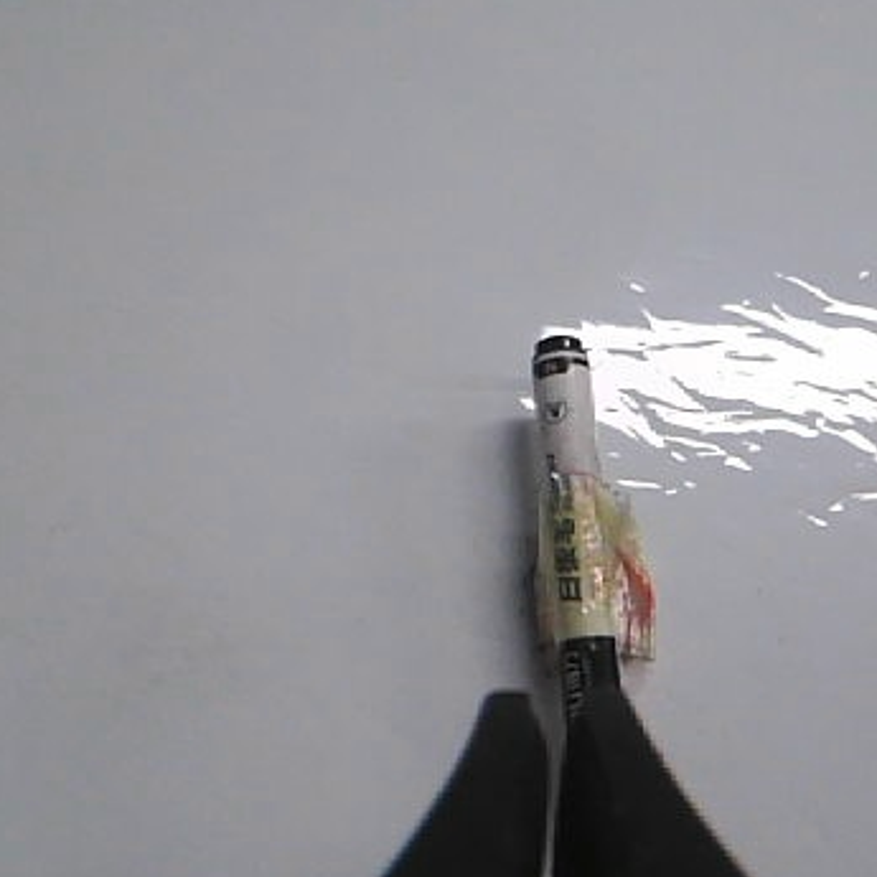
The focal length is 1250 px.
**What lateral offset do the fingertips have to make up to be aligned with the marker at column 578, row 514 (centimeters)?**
0.8 cm to the right

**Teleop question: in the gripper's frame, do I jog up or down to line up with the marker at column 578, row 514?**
Down

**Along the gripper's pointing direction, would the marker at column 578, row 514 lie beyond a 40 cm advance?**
No

